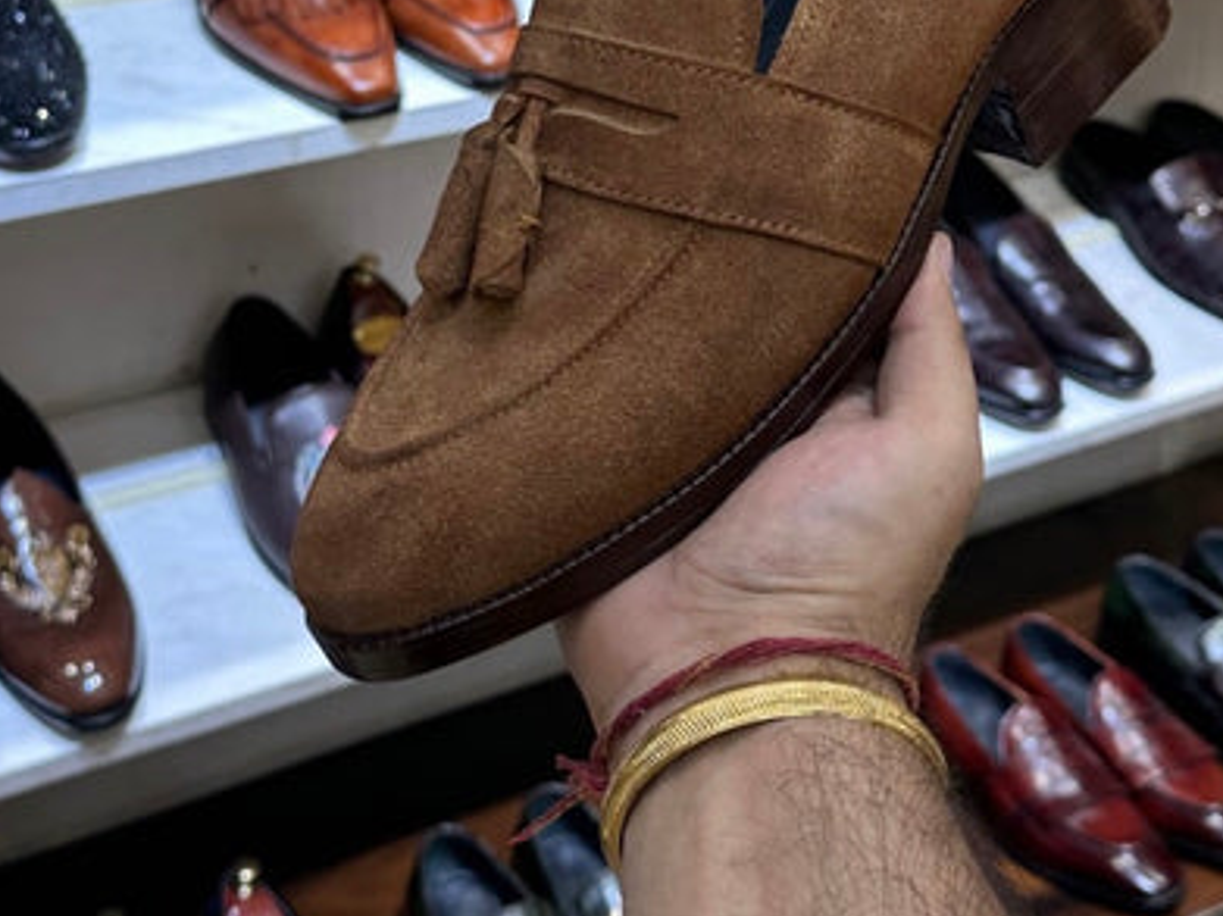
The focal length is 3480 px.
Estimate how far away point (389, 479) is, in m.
0.74
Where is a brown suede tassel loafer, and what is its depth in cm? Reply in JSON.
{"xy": [727, 151], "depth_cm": 75.5}
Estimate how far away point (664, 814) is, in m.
0.72
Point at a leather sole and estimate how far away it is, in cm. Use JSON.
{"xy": [996, 120], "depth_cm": 83.8}
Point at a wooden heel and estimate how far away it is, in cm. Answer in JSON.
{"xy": [1074, 35], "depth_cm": 84.5}
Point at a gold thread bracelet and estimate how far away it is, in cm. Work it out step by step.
Pixel: (736, 720)
Endpoints: (608, 786), (911, 711)
Size in the image = sqrt((911 - 608)**2 + (786 - 711)**2) = 312 px
Real size ~ 6.5 cm
Distance = focal length * real size / size in the image = 3480 * 6.5 / 312 = 72.5 cm
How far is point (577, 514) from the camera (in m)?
0.74
